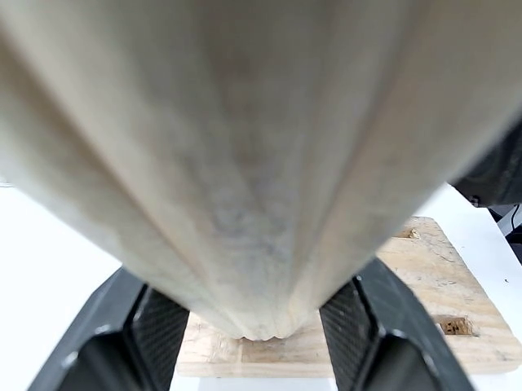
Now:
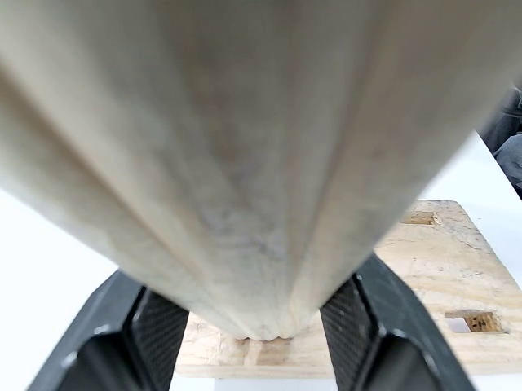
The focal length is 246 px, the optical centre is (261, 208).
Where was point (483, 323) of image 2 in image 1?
[456, 328]
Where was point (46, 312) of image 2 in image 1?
[41, 317]
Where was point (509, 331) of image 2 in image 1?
[479, 335]
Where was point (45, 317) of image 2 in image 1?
[39, 322]
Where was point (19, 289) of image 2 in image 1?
[12, 293]
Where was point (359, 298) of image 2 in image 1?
on the gripper
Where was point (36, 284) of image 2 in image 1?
[30, 289]
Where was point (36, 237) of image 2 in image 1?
[30, 241]
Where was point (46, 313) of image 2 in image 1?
[40, 317]
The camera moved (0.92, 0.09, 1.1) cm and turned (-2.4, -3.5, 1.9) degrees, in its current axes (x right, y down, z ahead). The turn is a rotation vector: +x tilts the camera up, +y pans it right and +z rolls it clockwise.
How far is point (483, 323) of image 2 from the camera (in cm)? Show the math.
Match in image 1: (456, 328)
Lens distortion: small
With the camera's turn undone = (456, 328) rotated by (2.4, 3.5, -1.9) degrees = (481, 314)
Parallax in y = 314 - 323 = -9 px, too small to triangulate
Depth by eye ~ 13.2 cm
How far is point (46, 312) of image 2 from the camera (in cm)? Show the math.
Match in image 1: (41, 317)
Lens distortion: small
With the camera's turn undone = (41, 317) rotated by (2.4, 3.5, -1.9) degrees = (73, 306)
Parallax in x = 73 - 46 = 27 px
Pixels from centre = 73 - 261 = -188 px
Depth = (focal length * move right - pixels from centre * move ahead) / parallax = (246 * 0.92 - (-188) * 1.1) / 27 = (226.32 - (-206.8)) / 27 = 433.12 / 27 = 16.0 cm
